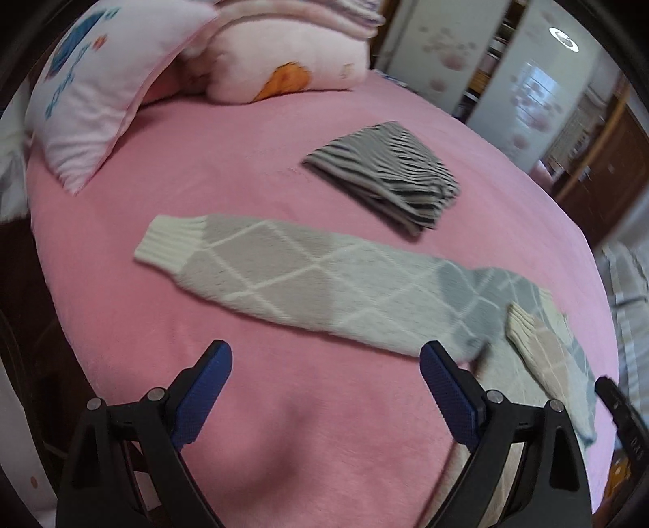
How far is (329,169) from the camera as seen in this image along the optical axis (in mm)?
328

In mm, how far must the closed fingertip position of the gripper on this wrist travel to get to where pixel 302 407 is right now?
78

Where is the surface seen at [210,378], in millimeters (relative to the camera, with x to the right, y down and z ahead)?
(-45, 41, 86)

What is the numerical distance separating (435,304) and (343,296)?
0.109m

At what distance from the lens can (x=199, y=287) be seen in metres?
0.195

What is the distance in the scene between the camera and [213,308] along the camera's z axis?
0.195 metres

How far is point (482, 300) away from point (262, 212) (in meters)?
0.295

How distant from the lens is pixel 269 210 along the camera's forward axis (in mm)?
276

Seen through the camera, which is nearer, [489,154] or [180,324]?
[180,324]

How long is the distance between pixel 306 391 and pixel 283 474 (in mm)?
70

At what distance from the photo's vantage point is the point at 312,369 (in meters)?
0.189

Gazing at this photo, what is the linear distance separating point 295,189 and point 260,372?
231mm

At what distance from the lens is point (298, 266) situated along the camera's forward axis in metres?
0.232

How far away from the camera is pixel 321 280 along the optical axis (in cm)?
23.0

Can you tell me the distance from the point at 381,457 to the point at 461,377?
13.8 centimetres

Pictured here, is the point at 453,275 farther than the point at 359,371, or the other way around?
the point at 453,275

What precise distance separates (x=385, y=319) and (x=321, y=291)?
0.065m

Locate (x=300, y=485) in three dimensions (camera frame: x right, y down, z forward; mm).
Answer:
(-16, 153, 134)

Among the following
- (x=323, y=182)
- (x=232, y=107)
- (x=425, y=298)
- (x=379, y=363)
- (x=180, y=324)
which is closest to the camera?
(x=180, y=324)

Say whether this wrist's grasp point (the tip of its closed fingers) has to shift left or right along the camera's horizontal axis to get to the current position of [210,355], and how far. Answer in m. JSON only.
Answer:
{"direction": "left", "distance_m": 0.046}

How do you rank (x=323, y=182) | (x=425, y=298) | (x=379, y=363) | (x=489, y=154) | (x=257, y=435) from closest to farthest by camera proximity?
(x=257, y=435) < (x=379, y=363) < (x=425, y=298) < (x=323, y=182) < (x=489, y=154)

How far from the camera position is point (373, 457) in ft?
0.517

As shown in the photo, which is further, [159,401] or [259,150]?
[259,150]

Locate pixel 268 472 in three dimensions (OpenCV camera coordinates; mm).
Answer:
(-39, 141, 134)

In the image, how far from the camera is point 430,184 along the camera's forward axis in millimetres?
327

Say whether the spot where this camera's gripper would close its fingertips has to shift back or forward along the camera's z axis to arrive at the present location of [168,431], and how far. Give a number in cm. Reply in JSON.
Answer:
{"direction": "back", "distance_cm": 7.7}

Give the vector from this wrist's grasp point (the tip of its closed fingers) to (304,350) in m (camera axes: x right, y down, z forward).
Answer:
(-0.015, 0.026, 0.065)
